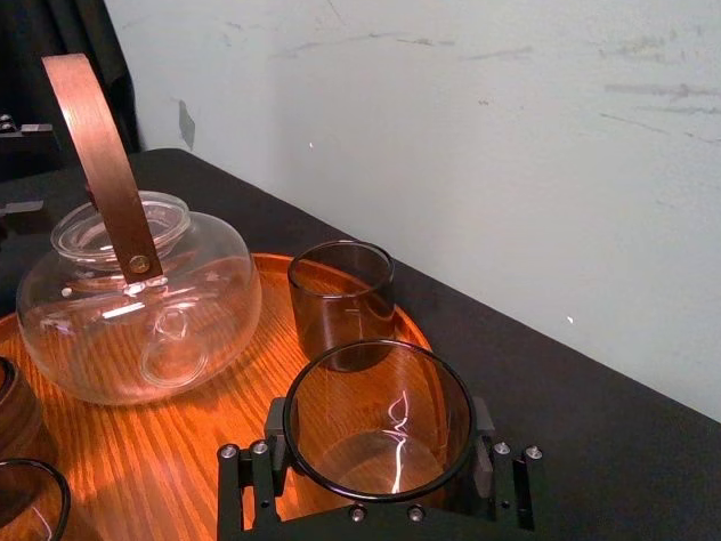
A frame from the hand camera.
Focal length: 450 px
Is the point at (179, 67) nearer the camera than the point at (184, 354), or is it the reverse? point at (184, 354)
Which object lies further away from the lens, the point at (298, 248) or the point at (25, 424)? point at (298, 248)
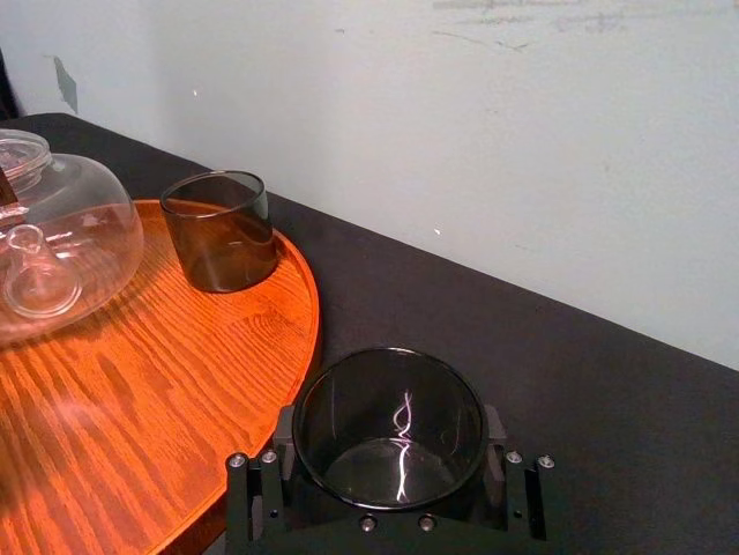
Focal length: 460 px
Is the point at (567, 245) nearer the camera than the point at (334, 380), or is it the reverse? point at (334, 380)
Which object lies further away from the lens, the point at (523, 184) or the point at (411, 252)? point at (411, 252)
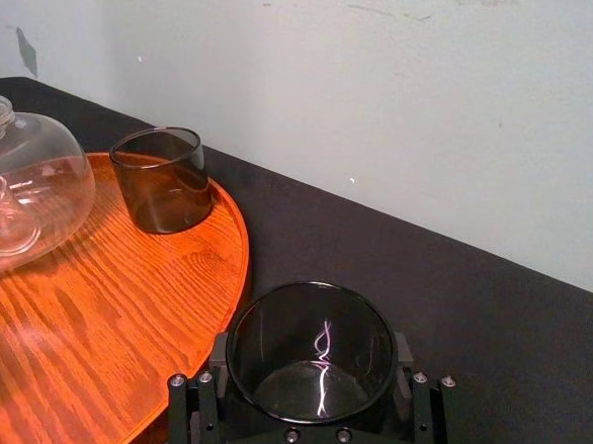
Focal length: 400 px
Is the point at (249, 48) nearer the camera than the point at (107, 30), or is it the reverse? point at (249, 48)
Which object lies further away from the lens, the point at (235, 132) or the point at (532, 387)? point at (235, 132)
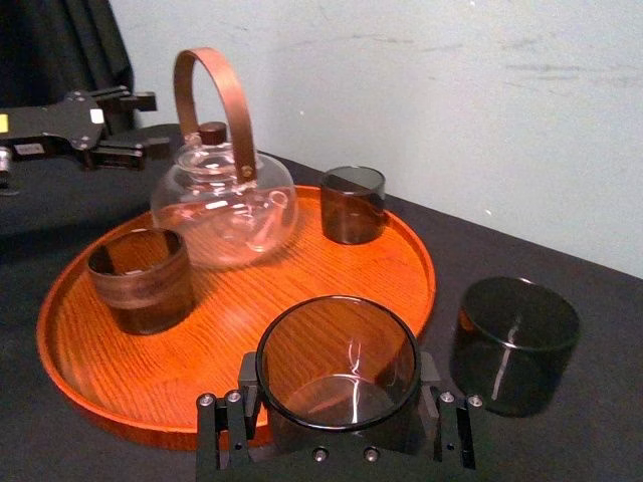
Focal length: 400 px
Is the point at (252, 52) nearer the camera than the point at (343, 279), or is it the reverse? point at (343, 279)
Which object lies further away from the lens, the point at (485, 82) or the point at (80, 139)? point at (485, 82)
